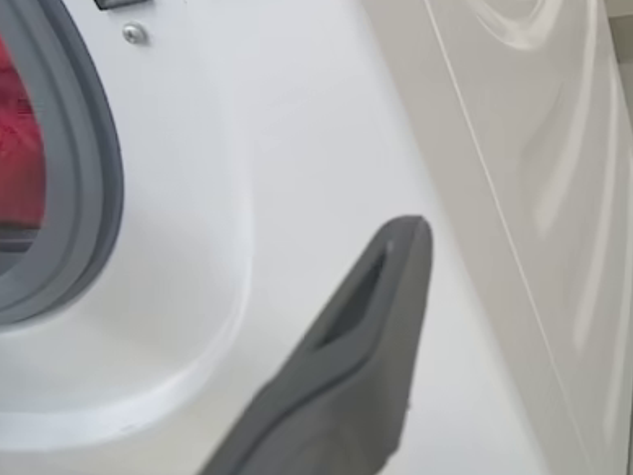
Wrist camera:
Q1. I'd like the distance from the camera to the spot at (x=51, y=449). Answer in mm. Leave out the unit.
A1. 516

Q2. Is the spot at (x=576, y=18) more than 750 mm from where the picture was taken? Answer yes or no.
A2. No.

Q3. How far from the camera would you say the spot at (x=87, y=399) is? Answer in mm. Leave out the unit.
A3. 501

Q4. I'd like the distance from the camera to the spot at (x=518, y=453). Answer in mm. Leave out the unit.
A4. 383

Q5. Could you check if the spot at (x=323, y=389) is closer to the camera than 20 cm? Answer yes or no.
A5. Yes.

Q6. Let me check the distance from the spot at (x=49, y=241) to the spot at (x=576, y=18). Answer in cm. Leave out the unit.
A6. 33.3

